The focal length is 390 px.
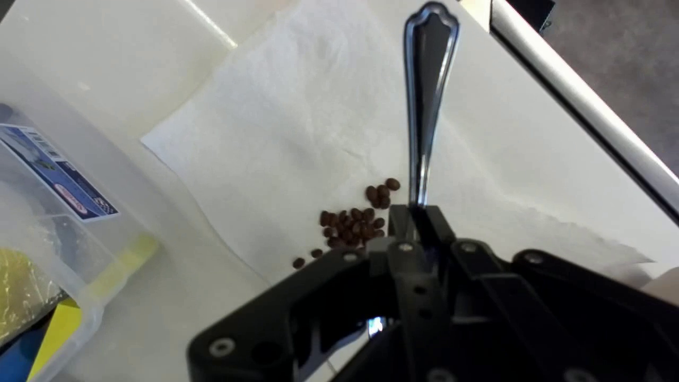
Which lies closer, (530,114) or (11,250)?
(530,114)

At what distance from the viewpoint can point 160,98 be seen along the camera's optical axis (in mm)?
289

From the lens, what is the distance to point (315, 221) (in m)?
0.294

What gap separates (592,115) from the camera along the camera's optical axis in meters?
0.265

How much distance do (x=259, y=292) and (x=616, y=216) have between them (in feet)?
0.882

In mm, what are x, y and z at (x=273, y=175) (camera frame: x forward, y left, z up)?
(292, 52, 13)

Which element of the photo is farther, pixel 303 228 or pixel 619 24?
pixel 619 24

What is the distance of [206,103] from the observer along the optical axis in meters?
0.287

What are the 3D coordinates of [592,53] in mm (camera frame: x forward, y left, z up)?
(1066, -682, 381)

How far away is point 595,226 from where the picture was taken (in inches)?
10.96

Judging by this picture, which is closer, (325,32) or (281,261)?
(325,32)

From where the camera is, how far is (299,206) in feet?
0.964

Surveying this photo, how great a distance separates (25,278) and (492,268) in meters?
0.343

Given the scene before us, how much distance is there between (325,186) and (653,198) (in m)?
0.231

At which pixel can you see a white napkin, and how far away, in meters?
(313, 142), 0.286 meters

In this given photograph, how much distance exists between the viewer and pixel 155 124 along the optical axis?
29.3 centimetres

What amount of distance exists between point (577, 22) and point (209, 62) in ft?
3.704

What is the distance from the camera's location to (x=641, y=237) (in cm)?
27.7
